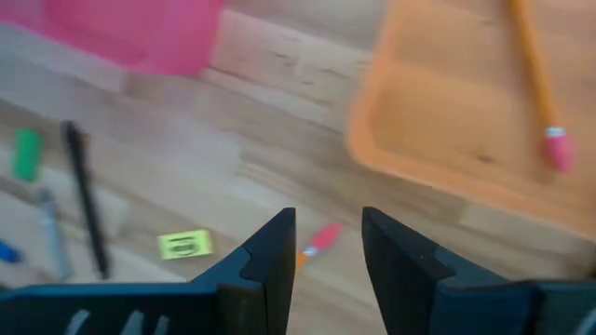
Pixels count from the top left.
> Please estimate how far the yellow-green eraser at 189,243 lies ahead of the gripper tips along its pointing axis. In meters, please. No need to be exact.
0.12 meters
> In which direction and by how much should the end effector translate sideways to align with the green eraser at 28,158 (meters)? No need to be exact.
left: 0.27 meters
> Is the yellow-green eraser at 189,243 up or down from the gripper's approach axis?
down
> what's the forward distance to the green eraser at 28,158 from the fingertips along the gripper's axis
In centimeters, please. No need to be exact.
16 centimeters
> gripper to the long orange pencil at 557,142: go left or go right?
right
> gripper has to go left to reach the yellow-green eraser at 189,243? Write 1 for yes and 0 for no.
1
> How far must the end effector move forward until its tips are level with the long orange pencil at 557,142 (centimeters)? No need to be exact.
9 centimeters
